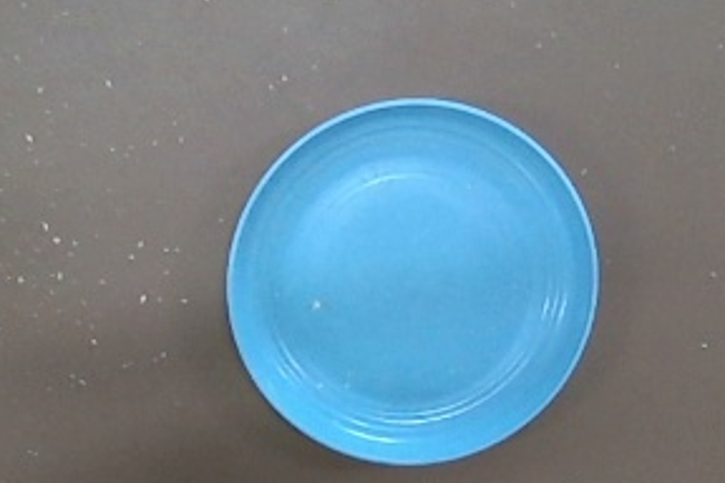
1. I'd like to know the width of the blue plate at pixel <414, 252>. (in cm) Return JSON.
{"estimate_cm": 19.8}
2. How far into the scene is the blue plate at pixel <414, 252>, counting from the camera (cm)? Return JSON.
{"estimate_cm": 53.2}
